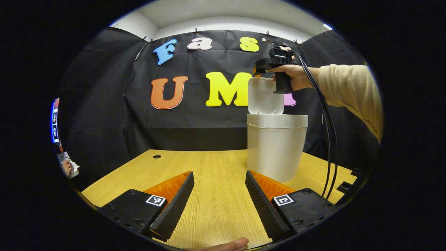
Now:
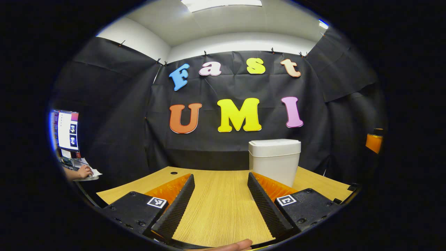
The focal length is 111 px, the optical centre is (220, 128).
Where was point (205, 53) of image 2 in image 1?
[195, 30]
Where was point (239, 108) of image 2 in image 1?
[230, 82]
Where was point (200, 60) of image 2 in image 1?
[190, 36]
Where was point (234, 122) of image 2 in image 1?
[224, 96]
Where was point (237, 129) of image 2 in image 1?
[228, 103]
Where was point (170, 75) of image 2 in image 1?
[155, 50]
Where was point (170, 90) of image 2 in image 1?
[153, 64]
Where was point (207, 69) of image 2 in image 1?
[196, 43]
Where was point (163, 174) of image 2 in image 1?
[145, 159]
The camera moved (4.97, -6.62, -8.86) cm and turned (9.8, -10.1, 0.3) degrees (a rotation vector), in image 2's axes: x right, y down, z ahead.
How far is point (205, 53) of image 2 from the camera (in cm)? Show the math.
Same point in image 1: (195, 30)
Lens distortion: too large to triangulate
Estimated depth ~ 94.7 cm
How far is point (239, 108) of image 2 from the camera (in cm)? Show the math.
Same point in image 1: (230, 82)
Lens distortion: too large to triangulate
Estimated depth ~ 84.0 cm
